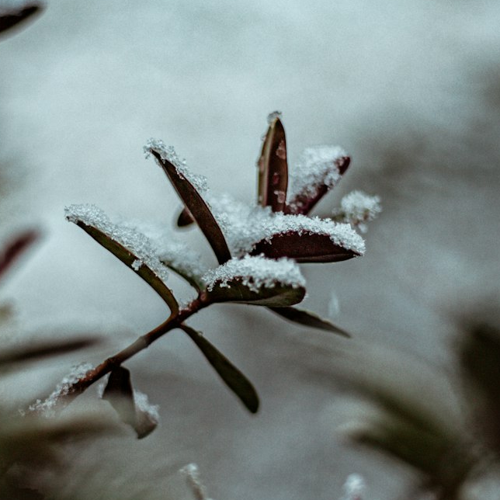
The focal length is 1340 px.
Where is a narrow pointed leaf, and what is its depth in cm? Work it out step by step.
Pixel: (195, 207)
Edge pixels: (154, 147), (230, 259)
Span in pixels = √((230 − 154)² + (259 − 147)²) = 135 px
Physical span ≈ 2.3 cm
Distance = focal length × physical span ÷ span in pixels = 1340 × 2.3 ÷ 135 = 22.8 cm
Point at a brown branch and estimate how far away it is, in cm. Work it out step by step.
Pixel: (133, 349)
Edge pixels: (59, 397), (206, 298)
Span in pixels = √((206 − 59)² + (397 − 298)²) = 177 px
Physical span ≈ 3.1 cm
Distance = focal length × physical span ÷ span in pixels = 1340 × 3.1 ÷ 177 = 23.5 cm
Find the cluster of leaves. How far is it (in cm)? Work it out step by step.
Pixel: (237, 255)
Edge pixels: (57, 394), (348, 164)
Span in pixels = √((348 − 57)² + (394 − 164)²) = 371 px
Physical span ≈ 6.5 cm
Distance = focal length × physical span ÷ span in pixels = 1340 × 6.5 ÷ 371 = 23.5 cm
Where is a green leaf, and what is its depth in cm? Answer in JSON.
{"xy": [493, 387], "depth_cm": 18.3}
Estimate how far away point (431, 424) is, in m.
0.20
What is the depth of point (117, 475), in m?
0.19
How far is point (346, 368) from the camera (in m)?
0.20
